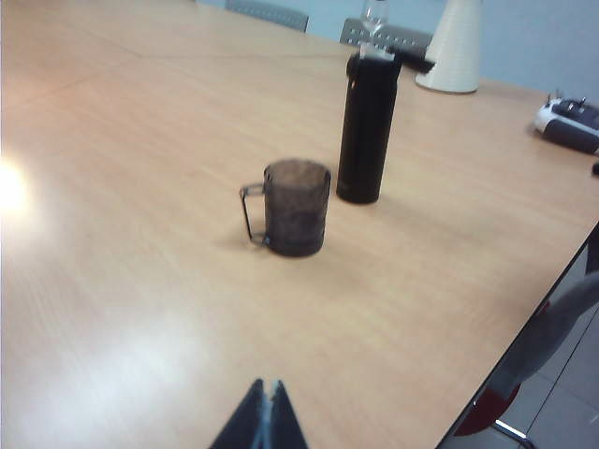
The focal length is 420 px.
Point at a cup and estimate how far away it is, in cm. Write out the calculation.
Location: (295, 207)
Endpoints: (277, 252), (289, 158)
Size in pixels = √((289 − 277)² + (252 − 158)²) = 95 px
Real size ≈ 11.4 cm
Distance = focal length × real size / size in pixels = 420 × 11.4 / 95 = 50.4 cm
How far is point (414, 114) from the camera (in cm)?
94.5
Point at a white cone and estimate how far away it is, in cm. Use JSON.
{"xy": [454, 46], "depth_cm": 106.3}
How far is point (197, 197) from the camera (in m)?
0.605
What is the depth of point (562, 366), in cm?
134.3
